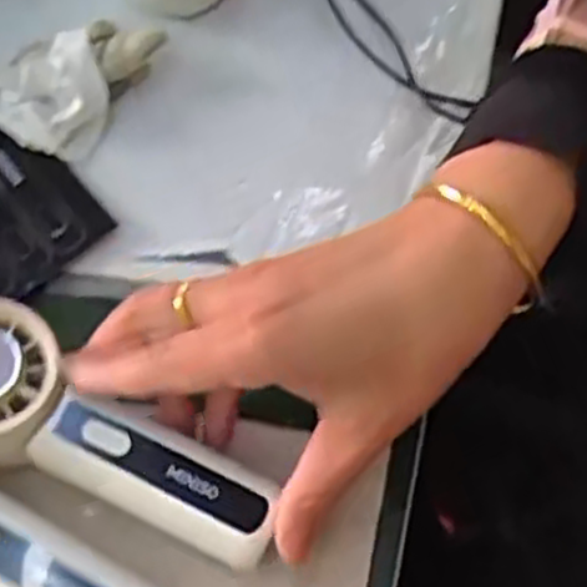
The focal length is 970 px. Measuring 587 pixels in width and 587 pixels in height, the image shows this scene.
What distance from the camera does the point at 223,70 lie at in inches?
20.28

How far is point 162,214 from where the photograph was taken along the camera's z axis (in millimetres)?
472

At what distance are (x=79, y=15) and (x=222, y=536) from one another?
1.004ft

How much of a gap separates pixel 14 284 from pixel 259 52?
0.175m

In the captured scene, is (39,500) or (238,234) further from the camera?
(238,234)

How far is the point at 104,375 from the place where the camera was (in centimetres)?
37.5

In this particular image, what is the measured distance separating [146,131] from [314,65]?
9.6 cm

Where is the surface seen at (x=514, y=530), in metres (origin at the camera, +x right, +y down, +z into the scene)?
(0.110, 0.118, 0.468)

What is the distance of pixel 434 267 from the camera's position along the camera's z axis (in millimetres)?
339

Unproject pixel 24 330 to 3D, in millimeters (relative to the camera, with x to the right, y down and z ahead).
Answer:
(-107, 16, 391)

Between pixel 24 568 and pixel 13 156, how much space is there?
8.61 inches

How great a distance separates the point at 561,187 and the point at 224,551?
18.7 centimetres

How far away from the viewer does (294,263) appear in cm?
35.0

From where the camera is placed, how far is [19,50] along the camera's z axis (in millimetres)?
518

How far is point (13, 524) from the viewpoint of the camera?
371mm

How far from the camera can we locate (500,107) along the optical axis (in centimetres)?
37.9

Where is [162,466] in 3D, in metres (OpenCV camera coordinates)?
(-0.051, 0.068, 0.376)

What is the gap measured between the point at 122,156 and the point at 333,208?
0.105 metres

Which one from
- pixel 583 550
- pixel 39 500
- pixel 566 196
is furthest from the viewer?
pixel 583 550

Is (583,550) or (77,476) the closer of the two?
(77,476)

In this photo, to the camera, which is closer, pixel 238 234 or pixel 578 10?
pixel 578 10

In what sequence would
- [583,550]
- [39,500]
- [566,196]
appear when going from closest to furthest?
[566,196], [39,500], [583,550]

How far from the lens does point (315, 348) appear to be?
1.095 ft
